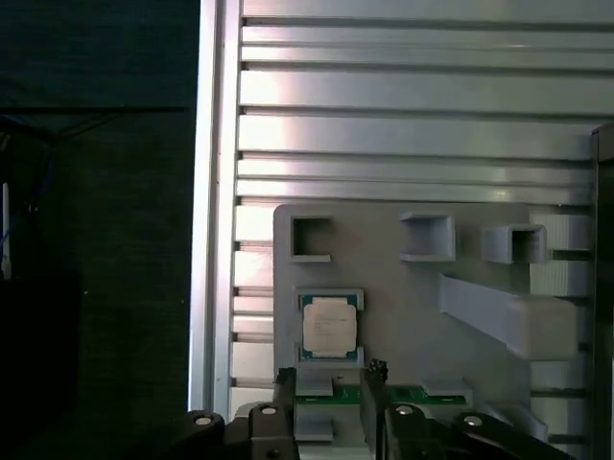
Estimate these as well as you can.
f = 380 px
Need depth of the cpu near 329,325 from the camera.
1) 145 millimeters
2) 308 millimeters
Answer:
2)
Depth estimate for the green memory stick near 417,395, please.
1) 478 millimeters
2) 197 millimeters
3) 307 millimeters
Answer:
3)
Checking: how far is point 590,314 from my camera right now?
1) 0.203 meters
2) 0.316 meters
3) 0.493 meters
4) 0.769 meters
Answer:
2)
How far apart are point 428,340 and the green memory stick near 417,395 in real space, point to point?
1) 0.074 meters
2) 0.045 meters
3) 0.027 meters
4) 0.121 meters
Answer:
2)
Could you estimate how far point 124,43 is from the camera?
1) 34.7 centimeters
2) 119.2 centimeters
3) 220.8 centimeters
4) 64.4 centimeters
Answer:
2)
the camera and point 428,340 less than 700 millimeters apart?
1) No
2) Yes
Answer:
2)
